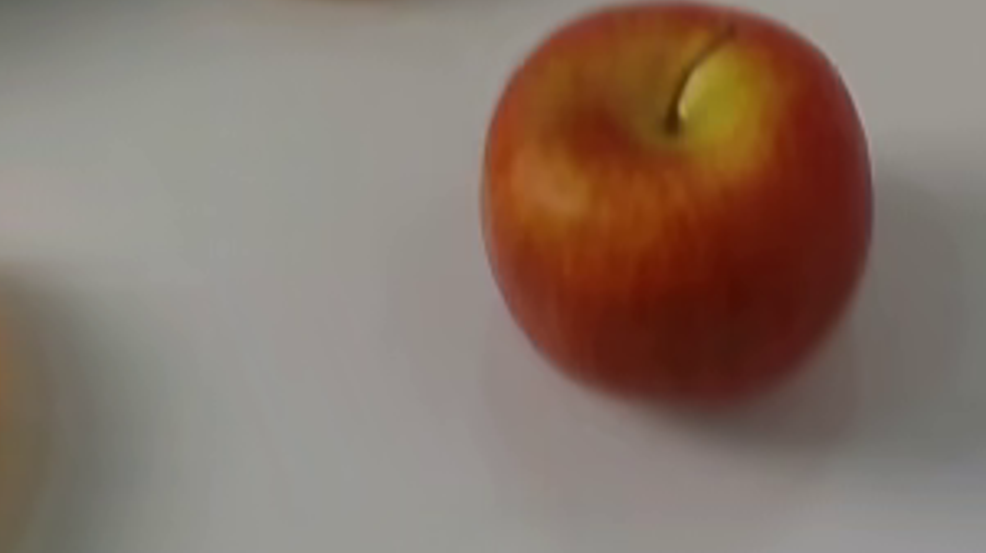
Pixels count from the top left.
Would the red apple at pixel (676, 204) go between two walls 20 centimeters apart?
yes
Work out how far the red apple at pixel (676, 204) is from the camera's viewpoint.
14.4 inches
